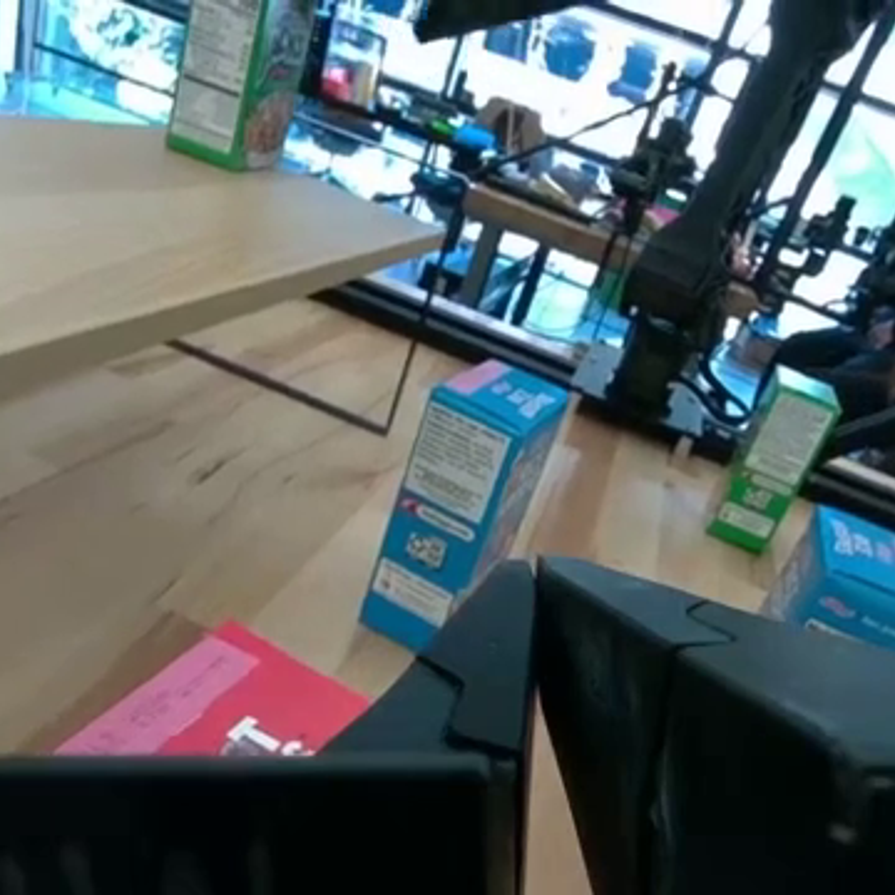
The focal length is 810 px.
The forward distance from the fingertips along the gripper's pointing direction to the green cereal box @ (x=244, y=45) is 37.0 cm.
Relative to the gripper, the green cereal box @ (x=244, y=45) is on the left.
